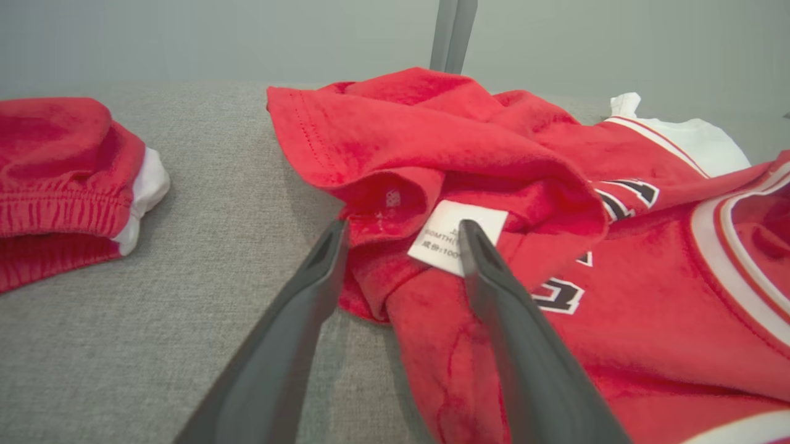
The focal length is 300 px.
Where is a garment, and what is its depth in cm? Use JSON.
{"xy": [83, 174], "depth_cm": 12.6}
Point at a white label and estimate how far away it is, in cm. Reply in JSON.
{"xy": [434, 248], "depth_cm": 10.9}
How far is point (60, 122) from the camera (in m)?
0.12
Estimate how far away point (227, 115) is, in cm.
23.0
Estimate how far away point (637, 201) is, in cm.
14.4
